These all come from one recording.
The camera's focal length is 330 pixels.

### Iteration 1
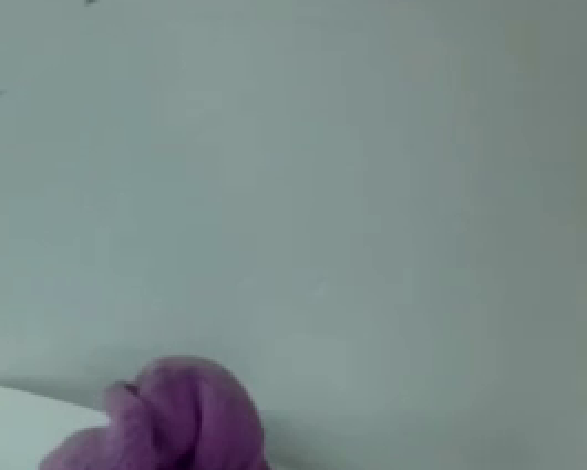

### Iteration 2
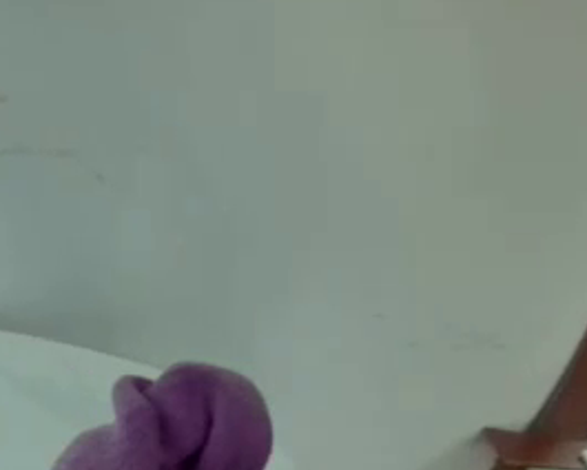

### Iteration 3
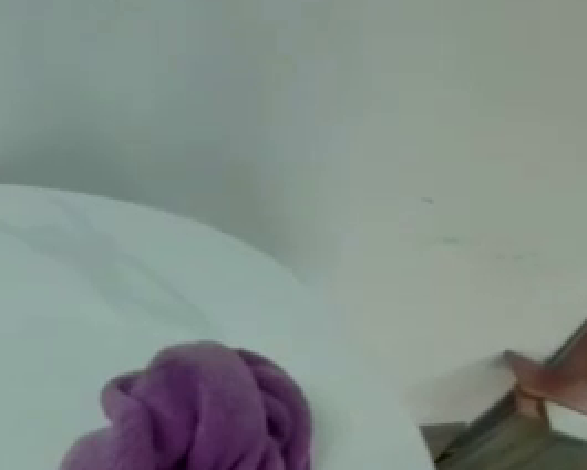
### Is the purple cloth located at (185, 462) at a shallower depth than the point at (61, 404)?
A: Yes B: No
A

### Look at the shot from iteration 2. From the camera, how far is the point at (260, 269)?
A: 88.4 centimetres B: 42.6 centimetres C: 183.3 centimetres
B

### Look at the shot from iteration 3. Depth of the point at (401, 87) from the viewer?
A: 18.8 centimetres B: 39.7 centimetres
B

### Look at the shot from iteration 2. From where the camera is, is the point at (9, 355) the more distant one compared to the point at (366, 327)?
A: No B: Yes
A

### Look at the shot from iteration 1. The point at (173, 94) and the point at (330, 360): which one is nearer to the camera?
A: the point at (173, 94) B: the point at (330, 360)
A

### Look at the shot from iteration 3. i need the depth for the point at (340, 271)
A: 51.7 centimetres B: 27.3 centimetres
A

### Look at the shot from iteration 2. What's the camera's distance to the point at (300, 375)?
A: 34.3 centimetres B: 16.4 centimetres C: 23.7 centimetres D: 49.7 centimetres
D

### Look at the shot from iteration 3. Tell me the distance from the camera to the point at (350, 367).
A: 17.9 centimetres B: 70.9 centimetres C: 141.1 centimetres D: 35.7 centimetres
A

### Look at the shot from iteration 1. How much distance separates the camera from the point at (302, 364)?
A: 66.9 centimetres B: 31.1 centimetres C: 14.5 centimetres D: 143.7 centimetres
C

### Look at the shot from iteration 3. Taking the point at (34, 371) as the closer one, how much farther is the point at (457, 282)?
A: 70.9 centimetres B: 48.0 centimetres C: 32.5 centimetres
B

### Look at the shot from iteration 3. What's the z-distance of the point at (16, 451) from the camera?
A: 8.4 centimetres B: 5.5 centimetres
A

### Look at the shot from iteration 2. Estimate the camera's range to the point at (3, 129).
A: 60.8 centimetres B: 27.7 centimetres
B

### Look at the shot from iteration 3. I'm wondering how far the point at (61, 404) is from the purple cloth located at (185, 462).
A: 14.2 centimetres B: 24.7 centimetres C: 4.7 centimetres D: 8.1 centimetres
D

